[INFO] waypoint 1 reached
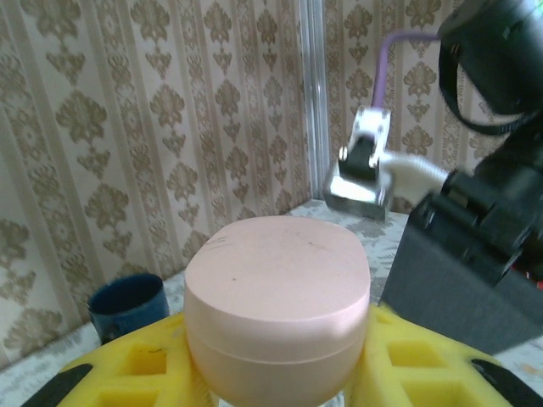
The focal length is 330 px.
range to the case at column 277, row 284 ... 0.064 metres
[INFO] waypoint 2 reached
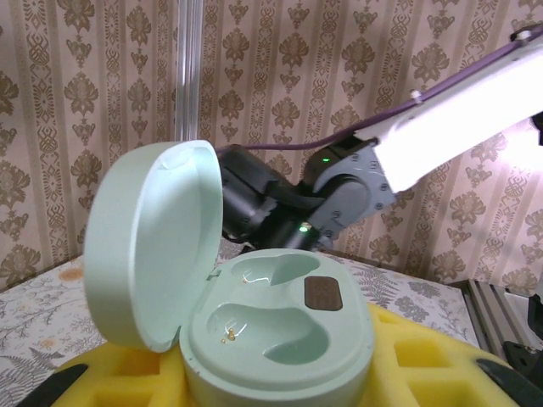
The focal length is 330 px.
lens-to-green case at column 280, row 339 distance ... 0.067 metres
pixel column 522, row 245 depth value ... 0.668 metres
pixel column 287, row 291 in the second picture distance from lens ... 0.077 metres
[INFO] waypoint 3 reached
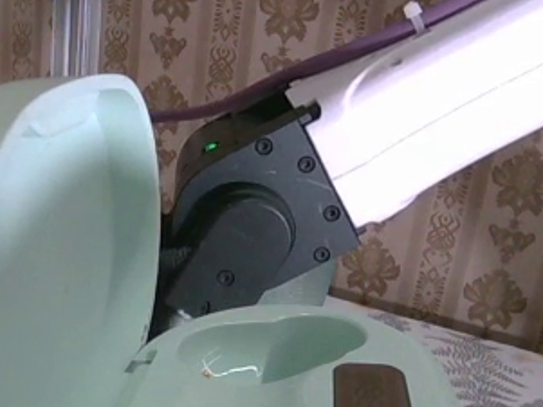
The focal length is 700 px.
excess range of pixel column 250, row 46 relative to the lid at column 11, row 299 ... 0.725 metres
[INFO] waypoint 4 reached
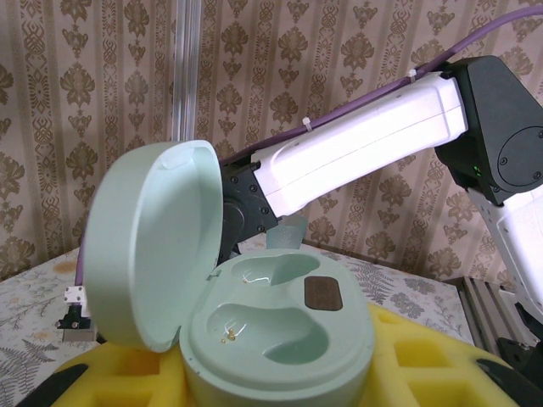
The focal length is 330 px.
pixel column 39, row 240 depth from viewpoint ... 0.566 metres
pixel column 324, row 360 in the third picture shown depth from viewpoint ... 0.097 metres
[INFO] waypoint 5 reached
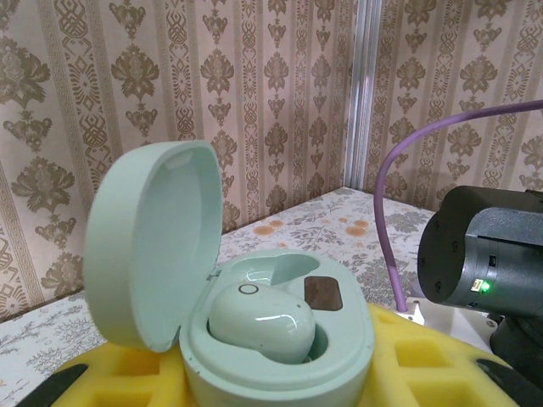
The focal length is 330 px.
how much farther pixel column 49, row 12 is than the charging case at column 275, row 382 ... 0.331 metres
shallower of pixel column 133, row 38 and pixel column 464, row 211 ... pixel column 464, row 211
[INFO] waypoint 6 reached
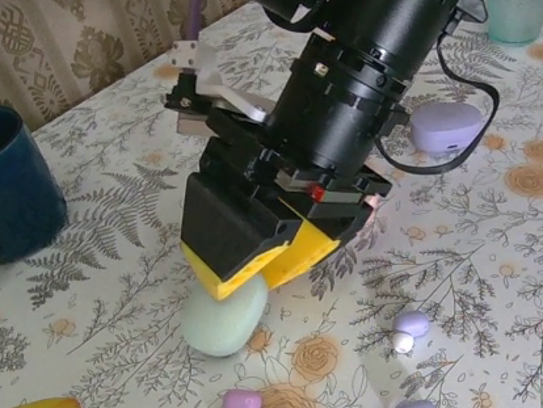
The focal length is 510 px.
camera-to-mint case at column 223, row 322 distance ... 0.296 metres
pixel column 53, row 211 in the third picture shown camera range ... 0.078 metres
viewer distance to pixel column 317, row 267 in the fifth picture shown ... 0.094 metres
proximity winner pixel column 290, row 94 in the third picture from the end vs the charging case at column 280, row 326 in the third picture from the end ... the charging case at column 280, row 326 in the third picture from the end
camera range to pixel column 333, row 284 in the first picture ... 0.064 metres
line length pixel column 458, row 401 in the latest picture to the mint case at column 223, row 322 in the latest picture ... 0.139 metres
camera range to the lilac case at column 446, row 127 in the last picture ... 0.407 metres
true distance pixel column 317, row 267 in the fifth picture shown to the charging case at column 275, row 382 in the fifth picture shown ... 0.045 metres
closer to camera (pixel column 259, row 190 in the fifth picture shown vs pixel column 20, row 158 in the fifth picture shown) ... pixel column 20, row 158 in the fifth picture shown
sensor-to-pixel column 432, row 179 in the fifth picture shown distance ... 0.787 metres
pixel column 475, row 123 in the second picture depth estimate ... 0.277 metres
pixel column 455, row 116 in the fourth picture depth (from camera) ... 0.266 metres
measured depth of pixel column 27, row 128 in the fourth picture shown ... 0.505 metres
